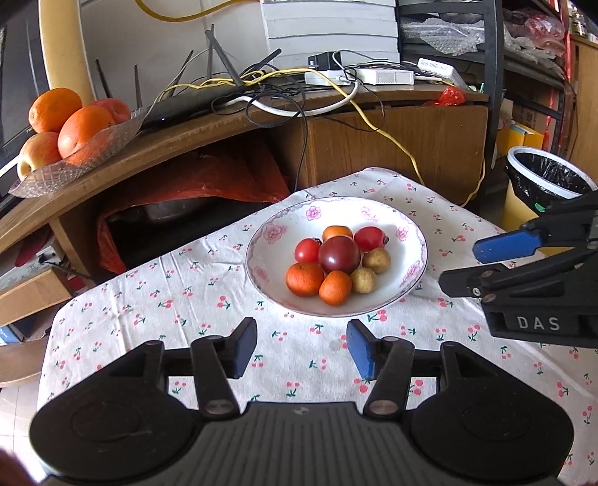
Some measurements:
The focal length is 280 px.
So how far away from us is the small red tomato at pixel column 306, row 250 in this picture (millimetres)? 271
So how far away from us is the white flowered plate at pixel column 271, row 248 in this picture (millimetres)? 297
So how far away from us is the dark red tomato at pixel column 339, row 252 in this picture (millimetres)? 246
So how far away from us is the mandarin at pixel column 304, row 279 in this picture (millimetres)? 241
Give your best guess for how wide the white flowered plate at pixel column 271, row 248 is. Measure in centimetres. 17.3
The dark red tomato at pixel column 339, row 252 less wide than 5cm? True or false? True
